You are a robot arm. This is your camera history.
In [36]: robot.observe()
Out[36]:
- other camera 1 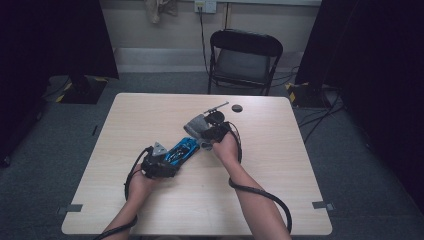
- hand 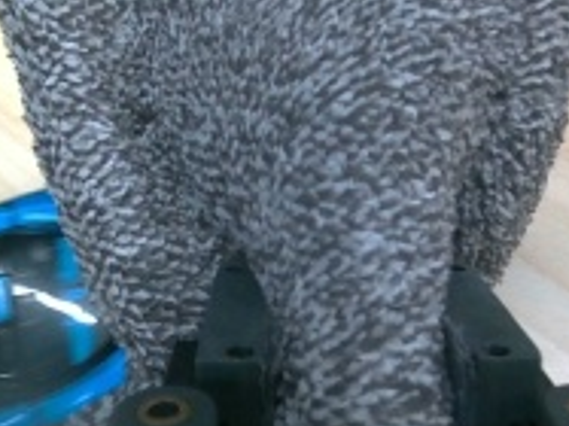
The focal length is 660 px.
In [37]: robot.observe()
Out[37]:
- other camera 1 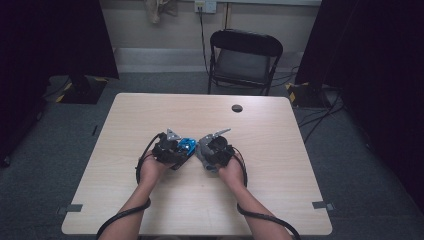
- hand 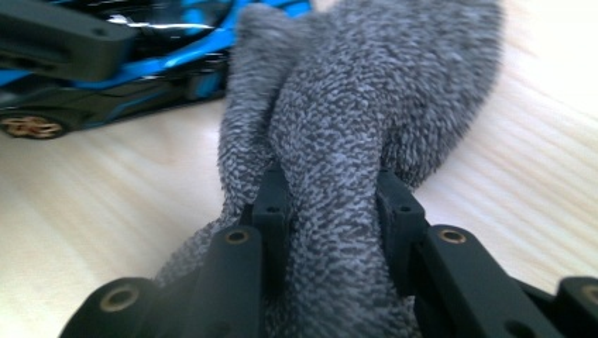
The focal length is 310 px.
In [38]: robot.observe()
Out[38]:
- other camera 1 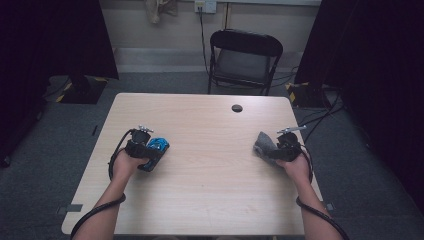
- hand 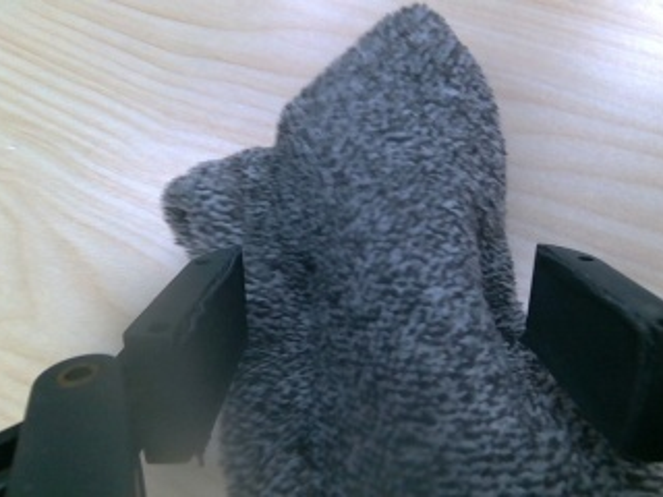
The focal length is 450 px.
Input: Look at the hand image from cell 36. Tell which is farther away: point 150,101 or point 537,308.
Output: Point 537,308
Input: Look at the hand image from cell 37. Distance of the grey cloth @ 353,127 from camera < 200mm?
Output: Yes
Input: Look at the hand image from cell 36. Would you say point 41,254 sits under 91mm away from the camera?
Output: No
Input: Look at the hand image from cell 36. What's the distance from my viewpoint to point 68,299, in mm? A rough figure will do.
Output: 160mm
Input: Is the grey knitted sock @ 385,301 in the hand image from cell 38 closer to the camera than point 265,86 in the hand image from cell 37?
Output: Yes
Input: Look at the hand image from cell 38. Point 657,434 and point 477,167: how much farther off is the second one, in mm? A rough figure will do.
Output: 20mm
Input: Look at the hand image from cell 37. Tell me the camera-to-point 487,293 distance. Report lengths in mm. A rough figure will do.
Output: 50mm
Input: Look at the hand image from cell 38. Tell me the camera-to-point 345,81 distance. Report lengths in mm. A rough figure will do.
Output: 96mm
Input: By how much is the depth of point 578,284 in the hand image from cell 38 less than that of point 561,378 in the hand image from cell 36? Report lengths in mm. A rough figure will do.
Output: 87mm
